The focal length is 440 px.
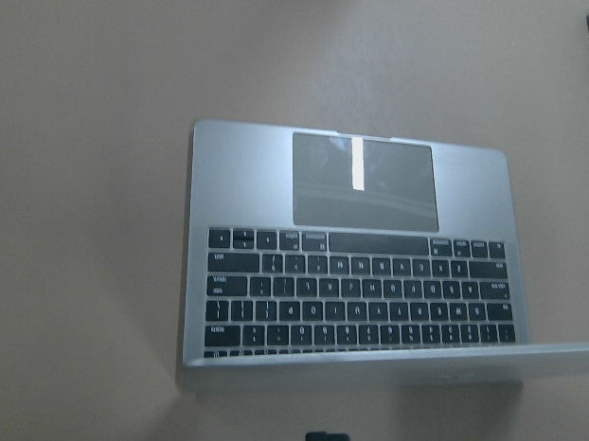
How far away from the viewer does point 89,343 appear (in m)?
0.32

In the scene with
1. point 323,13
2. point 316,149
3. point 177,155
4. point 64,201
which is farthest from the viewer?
point 323,13

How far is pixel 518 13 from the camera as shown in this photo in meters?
0.51

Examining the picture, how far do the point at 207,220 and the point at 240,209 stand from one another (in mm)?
28

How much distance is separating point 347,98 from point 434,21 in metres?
0.15

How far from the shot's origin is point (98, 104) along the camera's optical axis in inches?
14.24

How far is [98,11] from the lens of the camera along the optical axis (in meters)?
0.38

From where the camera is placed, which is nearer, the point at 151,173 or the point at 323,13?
the point at 151,173

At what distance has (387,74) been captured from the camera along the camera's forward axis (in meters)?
0.44

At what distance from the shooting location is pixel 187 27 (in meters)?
0.40

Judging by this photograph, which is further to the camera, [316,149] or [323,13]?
[323,13]

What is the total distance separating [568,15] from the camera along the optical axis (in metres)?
0.53

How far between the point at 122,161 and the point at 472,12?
0.41m

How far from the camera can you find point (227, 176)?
1.205 feet

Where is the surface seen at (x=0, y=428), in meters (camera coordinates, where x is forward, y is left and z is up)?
(0.294, 0.198, -0.140)

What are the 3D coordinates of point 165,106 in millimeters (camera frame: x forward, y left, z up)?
(375, 110, 97)

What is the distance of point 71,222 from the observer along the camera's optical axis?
336 mm

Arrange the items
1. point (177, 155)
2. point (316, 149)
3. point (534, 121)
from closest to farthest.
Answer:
point (177, 155), point (316, 149), point (534, 121)

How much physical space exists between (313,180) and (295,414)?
191mm

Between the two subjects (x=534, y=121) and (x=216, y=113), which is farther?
(x=534, y=121)

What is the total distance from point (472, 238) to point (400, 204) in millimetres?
77

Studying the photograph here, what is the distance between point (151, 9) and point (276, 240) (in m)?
0.24

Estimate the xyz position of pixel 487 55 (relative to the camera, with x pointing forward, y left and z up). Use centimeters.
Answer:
(47.8, -21.0, 18.0)
